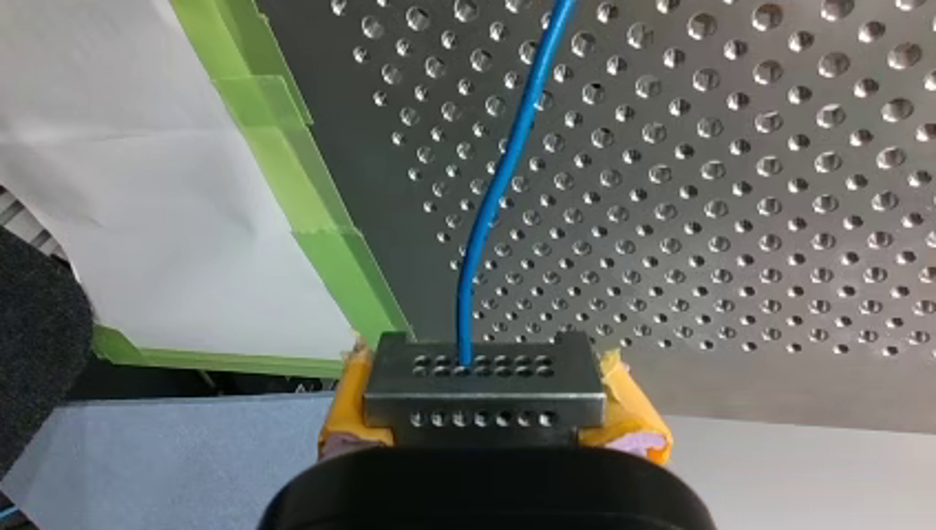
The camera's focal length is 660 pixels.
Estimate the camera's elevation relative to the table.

The lens's height over the table is 22.1 cm.

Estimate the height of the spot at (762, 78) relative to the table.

The spot at (762, 78) is 0.0 cm above the table.

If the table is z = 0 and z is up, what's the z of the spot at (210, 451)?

Relative to the table, the height of the spot at (210, 451) is 5.2 cm.

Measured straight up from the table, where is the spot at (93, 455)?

Relative to the table, the height of the spot at (93, 455) is 7.0 cm.

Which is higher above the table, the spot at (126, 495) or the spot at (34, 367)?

The one that's higher is the spot at (126, 495).

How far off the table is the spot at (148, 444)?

The spot at (148, 444) is 5.7 cm above the table.

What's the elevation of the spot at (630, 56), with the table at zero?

Measured up from the table, the spot at (630, 56) is at 0.0 cm.

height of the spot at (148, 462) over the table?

The spot at (148, 462) is 6.5 cm above the table.

